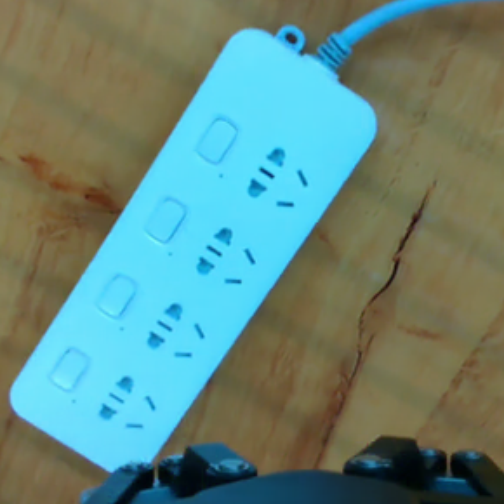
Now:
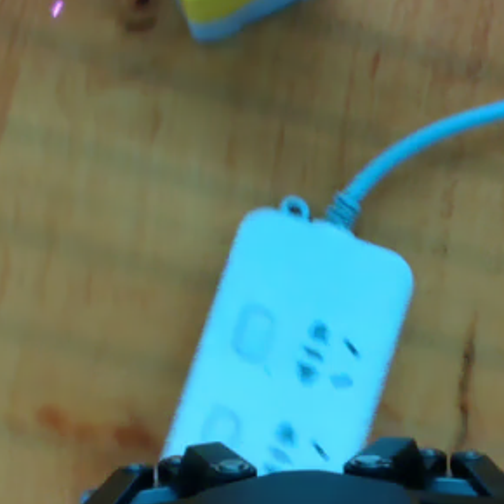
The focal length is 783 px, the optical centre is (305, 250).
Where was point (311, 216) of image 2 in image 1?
[304, 50]
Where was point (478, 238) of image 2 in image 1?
[459, 112]
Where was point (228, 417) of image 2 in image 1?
[178, 209]
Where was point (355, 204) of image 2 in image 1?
[347, 48]
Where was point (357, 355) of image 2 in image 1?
[306, 186]
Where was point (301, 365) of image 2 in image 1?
[254, 181]
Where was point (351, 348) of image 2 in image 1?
[303, 179]
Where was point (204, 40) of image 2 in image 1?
out of view
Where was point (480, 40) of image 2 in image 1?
out of view
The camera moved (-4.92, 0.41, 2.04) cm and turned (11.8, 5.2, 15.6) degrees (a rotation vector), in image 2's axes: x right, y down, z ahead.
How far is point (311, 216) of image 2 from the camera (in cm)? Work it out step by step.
Match in image 1: (304, 50)
Lens distortion: small
Without the rotation = (304, 50) rotated by (-11.8, -5.2, -15.6) degrees = (203, 230)
Disparity in x = 203 - 311 = -108 px
Pixels from centre = 203 - 305 = -102 px
Depth = (focal length · move right - pixels from centre · move ahead) / disparity = (783 · (-4.92) - (-102) · 2.04) / (-108) = (-3852.36 - (-208.08)) / (-108) = -3644.28 / (-108) = 33.7 cm
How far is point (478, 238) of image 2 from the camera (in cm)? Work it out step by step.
Match in image 1: (459, 112)
Lens distortion: small
Without the rotation = (459, 112) rotated by (-11.8, -5.2, -15.6) degrees = (365, 248)
Disparity in x = 365 - 478 = -113 px
Pixels from centre = 365 - 305 = 60 px
Depth = (focal length · move right - pixels from centre · move ahead) / disparity = (783 · (-4.92) - 60 · 2.04) / (-113) = (-3852.36 - 122.4) / (-113) = -3974.76 / (-113) = 35.2 cm
